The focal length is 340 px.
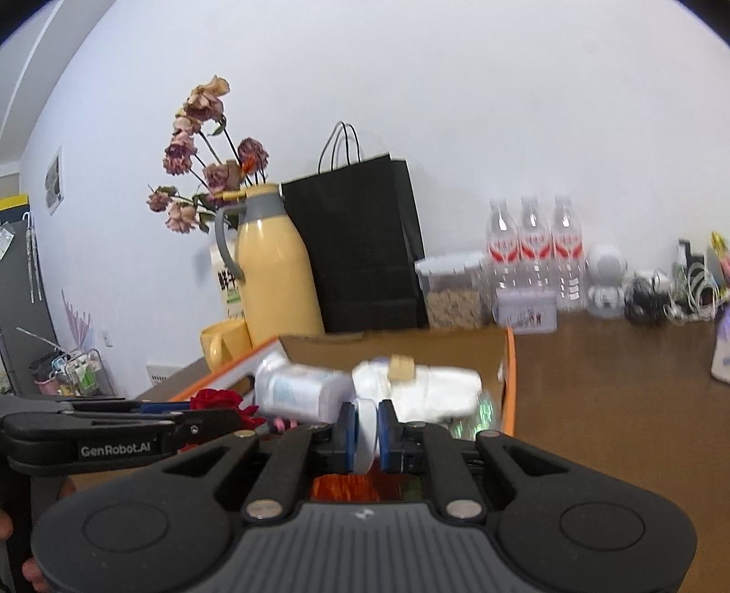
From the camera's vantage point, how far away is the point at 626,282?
1.657ft

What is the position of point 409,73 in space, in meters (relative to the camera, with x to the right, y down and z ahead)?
(0.090, -0.524, 0.546)

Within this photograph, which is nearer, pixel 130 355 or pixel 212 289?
pixel 212 289

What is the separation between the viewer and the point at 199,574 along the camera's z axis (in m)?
0.036

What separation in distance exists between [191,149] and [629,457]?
0.799 meters

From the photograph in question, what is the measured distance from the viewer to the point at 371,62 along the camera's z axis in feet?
1.842

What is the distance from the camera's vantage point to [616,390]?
0.305 meters

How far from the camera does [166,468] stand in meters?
0.065

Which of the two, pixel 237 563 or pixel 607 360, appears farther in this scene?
pixel 607 360

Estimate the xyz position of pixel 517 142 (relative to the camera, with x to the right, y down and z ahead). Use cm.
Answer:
(28.8, -35.5, 52.7)

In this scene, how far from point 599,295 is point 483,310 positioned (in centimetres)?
24.1

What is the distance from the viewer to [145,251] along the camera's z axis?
3.362ft

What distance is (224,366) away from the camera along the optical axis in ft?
1.290

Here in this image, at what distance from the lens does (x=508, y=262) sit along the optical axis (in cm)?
57.0

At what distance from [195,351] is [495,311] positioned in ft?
3.192

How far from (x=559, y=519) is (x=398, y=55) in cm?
77.9

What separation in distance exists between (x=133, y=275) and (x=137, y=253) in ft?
0.340

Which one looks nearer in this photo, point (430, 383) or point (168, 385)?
point (430, 383)

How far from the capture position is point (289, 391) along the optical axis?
12.01 inches

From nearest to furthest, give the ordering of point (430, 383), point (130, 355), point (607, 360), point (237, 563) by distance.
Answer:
point (237, 563) < point (430, 383) < point (607, 360) < point (130, 355)

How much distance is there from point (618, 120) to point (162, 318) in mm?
1457

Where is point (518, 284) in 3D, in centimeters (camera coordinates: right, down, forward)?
(27.7, -8.0, 57.3)

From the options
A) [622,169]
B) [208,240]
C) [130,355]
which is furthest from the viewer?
[130,355]
